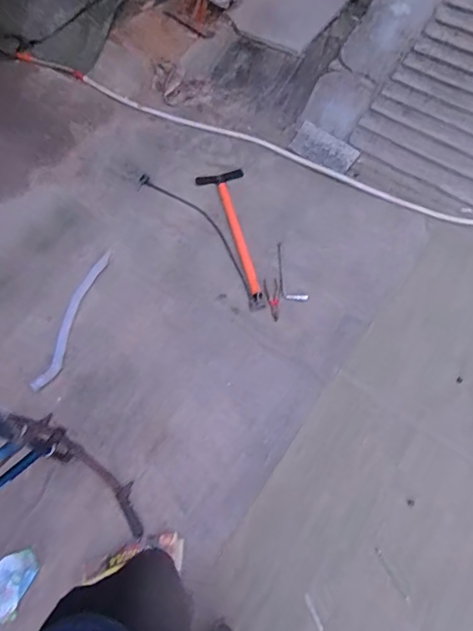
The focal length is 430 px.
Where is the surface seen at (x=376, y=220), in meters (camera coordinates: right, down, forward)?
(0.524, -0.356, 1.620)

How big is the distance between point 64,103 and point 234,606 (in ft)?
6.18

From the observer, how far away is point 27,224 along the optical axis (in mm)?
1639

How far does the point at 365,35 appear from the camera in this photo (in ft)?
5.88

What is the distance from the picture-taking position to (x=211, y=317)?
1459 mm

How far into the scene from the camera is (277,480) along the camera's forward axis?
125.3 cm

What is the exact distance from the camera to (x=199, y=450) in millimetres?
1294

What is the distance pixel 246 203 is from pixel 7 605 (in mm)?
1448

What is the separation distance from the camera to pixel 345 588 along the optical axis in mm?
1121

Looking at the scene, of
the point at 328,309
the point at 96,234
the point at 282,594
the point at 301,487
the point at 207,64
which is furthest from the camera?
the point at 207,64

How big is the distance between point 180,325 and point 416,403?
790 millimetres

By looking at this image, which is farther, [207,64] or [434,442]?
[207,64]

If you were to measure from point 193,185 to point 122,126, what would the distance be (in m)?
0.40

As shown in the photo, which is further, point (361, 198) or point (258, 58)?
point (258, 58)

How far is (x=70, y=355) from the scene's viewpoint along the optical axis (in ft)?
4.72

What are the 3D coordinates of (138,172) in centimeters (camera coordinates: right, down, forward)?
(-39.1, -57.0, 172.7)

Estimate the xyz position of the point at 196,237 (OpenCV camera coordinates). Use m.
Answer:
(-0.152, -0.295, 1.641)

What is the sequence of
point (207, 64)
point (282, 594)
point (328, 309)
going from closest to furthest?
point (282, 594) < point (328, 309) < point (207, 64)

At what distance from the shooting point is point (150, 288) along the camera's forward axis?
1.56 meters

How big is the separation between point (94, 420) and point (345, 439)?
772mm

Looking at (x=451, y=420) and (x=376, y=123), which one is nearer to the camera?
(x=451, y=420)

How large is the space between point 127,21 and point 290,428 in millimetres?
1844

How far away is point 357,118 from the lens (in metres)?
1.77
